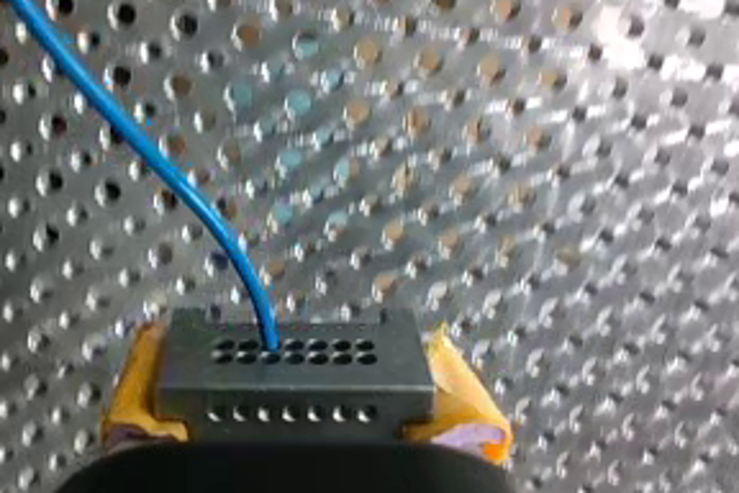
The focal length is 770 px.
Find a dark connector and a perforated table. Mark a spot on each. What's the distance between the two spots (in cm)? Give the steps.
Dark connector: at (296, 365), depth ~ 11.6 cm
Perforated table: at (611, 178), depth ~ 26.2 cm
Gap across the image ~ 11.7 cm
Depth gap = 26.2 - 11.6 = 14.6 cm
Straight-line distance = sqrt(gap across the image**2 + depth gap**2) = sqrt(11.7**2 + 14.6**2) = 18.7 cm
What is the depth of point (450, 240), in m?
0.269
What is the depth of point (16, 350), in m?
0.285
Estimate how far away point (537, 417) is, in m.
0.288
